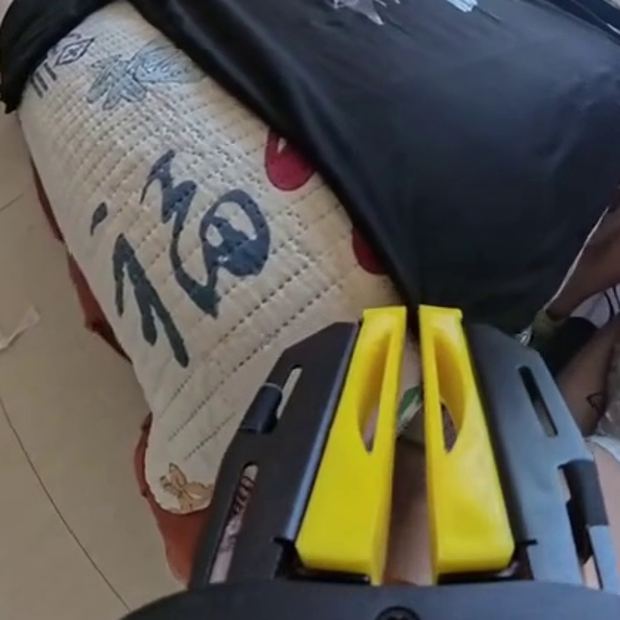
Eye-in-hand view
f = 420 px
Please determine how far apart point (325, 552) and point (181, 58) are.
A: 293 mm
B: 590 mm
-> A
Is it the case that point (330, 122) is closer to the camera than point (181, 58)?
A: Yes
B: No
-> A
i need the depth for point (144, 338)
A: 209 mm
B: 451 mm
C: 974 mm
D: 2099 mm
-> A
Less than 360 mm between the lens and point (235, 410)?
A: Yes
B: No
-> A
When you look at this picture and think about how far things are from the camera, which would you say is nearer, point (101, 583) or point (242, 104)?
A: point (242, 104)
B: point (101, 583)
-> A
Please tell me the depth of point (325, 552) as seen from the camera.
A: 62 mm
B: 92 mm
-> A
